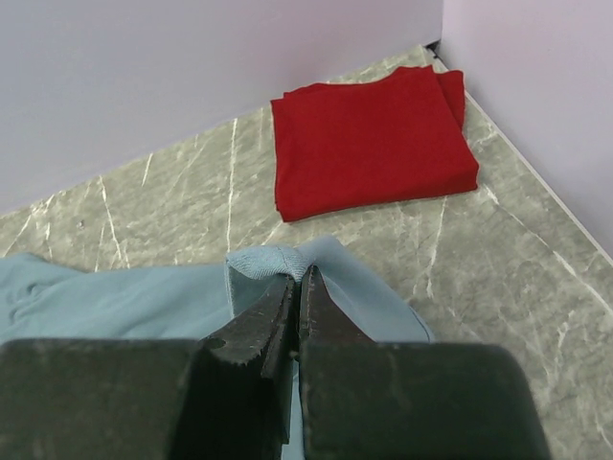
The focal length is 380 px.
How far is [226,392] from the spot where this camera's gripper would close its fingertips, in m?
0.105

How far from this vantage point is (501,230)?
427mm

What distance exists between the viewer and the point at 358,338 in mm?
79

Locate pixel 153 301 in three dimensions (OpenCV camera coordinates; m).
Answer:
(-0.203, 0.093, 0.476)

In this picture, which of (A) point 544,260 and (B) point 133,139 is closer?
(A) point 544,260

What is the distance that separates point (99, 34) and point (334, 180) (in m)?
0.337

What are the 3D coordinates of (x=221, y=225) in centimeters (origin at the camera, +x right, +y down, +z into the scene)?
(-12.5, -0.3, 51.2)

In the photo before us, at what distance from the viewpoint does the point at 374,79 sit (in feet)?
1.940

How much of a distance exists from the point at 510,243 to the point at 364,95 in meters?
0.285

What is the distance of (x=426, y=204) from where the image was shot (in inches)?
18.24

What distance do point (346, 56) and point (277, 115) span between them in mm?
150

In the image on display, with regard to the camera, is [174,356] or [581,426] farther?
[581,426]

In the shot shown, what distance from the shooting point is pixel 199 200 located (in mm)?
541

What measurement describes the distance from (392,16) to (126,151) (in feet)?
1.512

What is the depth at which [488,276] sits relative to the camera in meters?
0.405

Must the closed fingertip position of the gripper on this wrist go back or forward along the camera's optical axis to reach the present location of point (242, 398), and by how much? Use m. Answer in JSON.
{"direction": "back", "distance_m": 0.098}

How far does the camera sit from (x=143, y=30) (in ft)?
1.519

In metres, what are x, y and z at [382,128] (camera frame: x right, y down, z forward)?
(0.093, -0.133, 0.506)

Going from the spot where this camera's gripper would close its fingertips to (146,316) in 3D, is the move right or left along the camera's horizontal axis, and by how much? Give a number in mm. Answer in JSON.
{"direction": "left", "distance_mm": 204}

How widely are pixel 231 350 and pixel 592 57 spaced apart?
0.437 meters

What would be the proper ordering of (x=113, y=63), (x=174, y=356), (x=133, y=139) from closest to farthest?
(x=174, y=356), (x=113, y=63), (x=133, y=139)

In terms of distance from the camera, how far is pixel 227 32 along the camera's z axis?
0.499m

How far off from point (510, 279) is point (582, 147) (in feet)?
0.536

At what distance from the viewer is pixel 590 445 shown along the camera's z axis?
31.9 cm

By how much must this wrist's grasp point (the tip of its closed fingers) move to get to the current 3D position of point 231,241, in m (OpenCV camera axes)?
(-0.103, -0.001, 0.347)

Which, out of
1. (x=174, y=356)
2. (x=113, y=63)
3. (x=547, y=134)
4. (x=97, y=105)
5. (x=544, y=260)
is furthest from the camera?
(x=97, y=105)

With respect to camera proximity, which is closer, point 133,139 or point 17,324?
point 17,324
